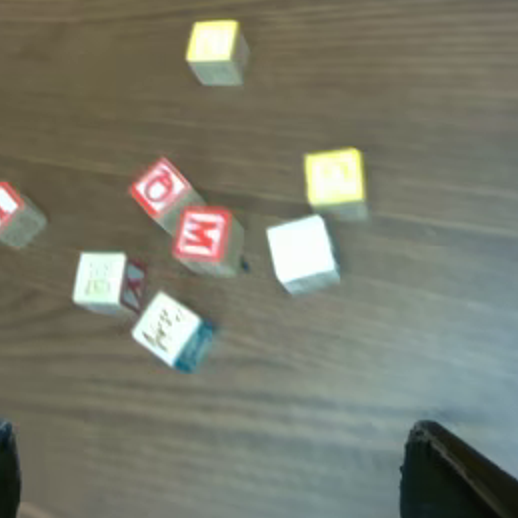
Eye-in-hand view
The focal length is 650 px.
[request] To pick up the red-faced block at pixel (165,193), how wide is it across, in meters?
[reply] 0.029 meters
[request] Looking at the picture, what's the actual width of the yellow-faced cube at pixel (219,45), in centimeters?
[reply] 4.0 centimeters
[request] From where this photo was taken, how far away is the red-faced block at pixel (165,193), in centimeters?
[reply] 38.3 centimeters
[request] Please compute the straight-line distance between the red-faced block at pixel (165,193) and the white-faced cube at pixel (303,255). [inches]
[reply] 3.6 inches
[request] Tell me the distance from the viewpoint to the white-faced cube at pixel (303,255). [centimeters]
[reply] 34.0 centimeters
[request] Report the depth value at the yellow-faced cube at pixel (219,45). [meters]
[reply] 0.411 meters
